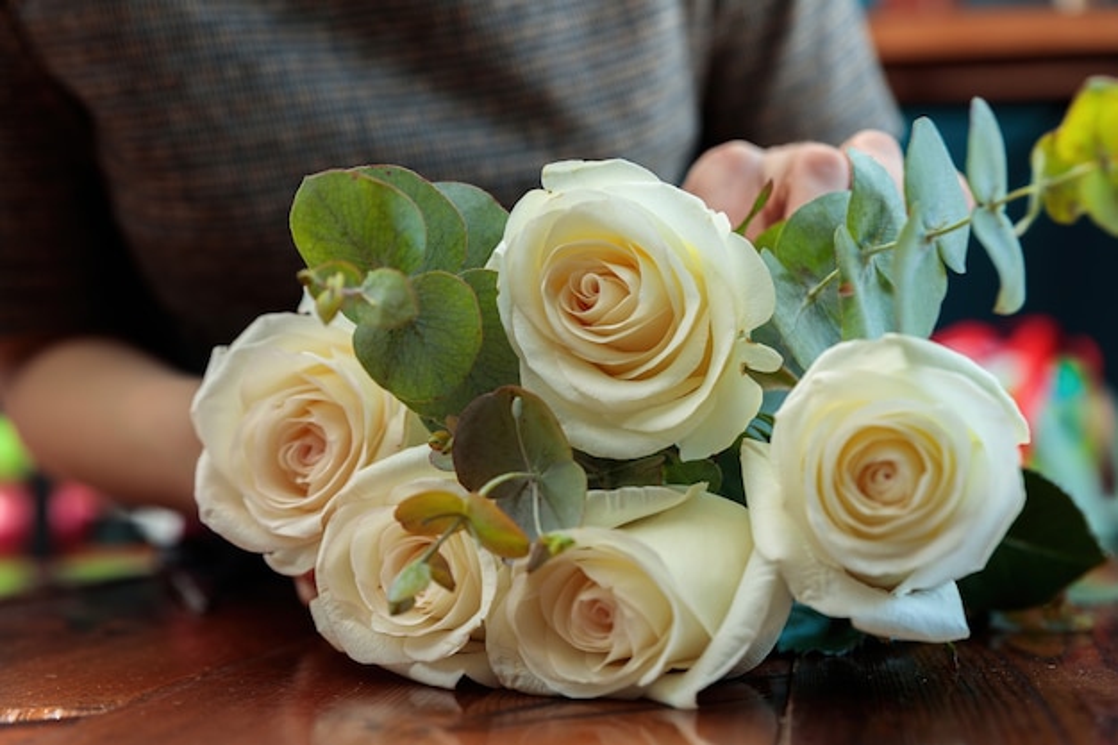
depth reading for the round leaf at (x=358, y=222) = 20.4 inches.
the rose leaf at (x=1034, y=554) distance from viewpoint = 23.4 inches.
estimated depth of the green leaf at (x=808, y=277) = 21.1 inches.
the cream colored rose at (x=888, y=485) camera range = 18.8 inches.
